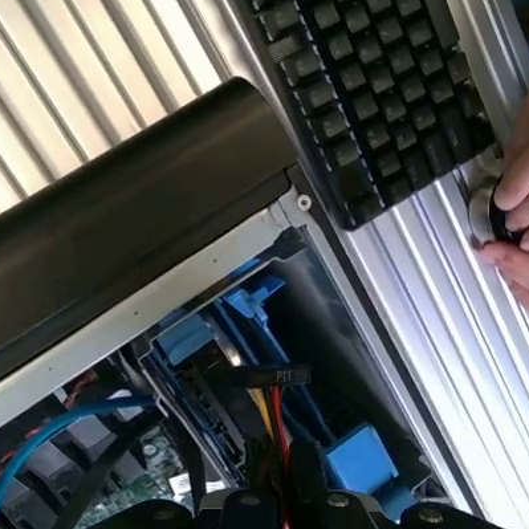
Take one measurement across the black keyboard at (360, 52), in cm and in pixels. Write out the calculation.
Actual span ~ 12.0 cm
Opposite edges: (279, 87), (450, 15)
Span in pixels = sqrt((450 - 279)**2 + (87 - 15)**2) = 186 px
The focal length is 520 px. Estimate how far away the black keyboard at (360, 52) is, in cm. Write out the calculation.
Depth = focal length * actual span / span in pixels = 520 * 12.0 / 186 = 33.5 cm
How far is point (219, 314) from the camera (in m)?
0.213
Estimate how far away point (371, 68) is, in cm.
31.7
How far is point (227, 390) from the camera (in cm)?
18.4
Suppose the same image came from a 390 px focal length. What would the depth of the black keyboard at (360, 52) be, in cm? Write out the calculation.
Depth = focal length * actual span / span in pixels = 390 * 12.0 / 186 = 25.2 cm
